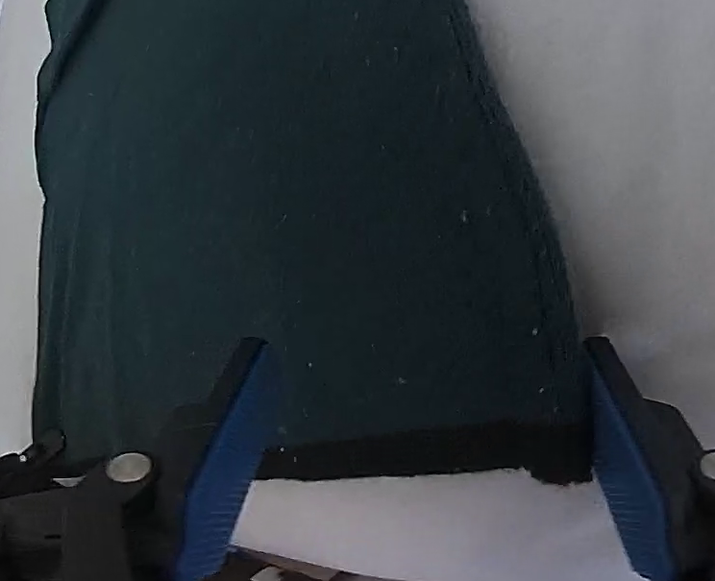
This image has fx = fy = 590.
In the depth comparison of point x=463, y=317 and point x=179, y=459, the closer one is point x=179, y=459.
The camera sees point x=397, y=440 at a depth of 168 mm.
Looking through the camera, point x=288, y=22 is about 199 mm away.
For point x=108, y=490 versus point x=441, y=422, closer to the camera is point x=108, y=490.
